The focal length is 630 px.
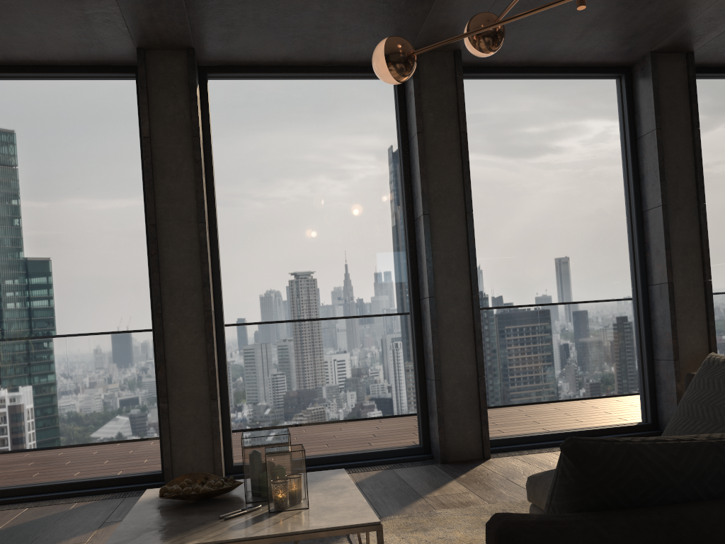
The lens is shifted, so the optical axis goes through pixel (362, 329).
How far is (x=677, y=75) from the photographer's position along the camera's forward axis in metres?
4.92

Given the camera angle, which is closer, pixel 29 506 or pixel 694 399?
pixel 694 399

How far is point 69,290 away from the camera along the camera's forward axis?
4397 mm

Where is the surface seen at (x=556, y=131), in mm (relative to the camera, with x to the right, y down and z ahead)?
(1564, -1592, 5031)

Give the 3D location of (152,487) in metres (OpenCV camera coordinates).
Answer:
(-1.46, 1.10, 4.34)

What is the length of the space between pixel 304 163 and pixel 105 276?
1.65 metres

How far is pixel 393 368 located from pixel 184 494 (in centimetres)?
252

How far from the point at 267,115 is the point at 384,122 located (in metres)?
0.88

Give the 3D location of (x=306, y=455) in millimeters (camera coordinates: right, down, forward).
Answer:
(-413, 939, 4642)

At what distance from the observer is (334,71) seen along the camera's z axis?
15.4 ft

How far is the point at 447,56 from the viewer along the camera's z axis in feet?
15.1

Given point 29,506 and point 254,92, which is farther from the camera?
point 254,92

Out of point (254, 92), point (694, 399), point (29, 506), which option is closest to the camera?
point (694, 399)

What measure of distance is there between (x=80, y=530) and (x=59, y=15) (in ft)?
9.92

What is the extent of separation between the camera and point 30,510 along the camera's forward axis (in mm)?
3974

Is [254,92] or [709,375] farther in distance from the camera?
[254,92]

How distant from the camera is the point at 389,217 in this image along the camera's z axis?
4787mm

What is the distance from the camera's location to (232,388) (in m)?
4.57

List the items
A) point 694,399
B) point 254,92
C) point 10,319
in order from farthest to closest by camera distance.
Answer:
point 254,92 → point 10,319 → point 694,399

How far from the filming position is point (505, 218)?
494 centimetres

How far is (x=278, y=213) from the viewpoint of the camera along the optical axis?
15.3 feet

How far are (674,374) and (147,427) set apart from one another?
156 inches

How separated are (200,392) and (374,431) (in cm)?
133
